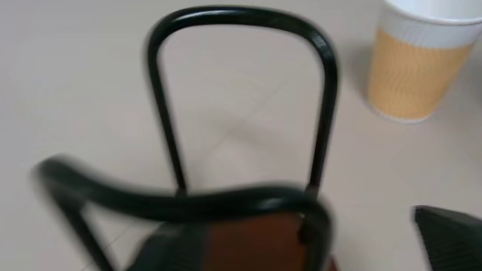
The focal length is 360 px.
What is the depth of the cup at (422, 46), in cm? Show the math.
Real span ≈ 6.6 cm
Edges: (378, 19), (459, 69)
Apparent span = √((459 - 378)² + (69 - 19)²) = 95 px
Distance = focal length · real span / apparent span = 360 · 6.6 / 95 = 25.0 cm
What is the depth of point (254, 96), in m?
0.303
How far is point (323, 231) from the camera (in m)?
0.082
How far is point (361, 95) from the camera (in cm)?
30.6
